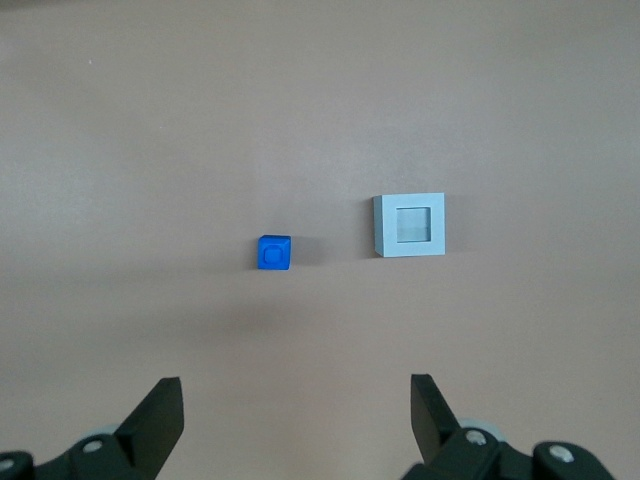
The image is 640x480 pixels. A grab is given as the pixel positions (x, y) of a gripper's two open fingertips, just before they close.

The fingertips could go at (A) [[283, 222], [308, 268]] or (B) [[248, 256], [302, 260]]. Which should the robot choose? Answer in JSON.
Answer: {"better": "B", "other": "slips"}

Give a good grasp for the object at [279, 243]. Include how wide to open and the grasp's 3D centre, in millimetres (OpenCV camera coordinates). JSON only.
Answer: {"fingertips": [[253, 253], [297, 252]], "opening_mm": 67, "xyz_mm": [-75, 19, 588]}

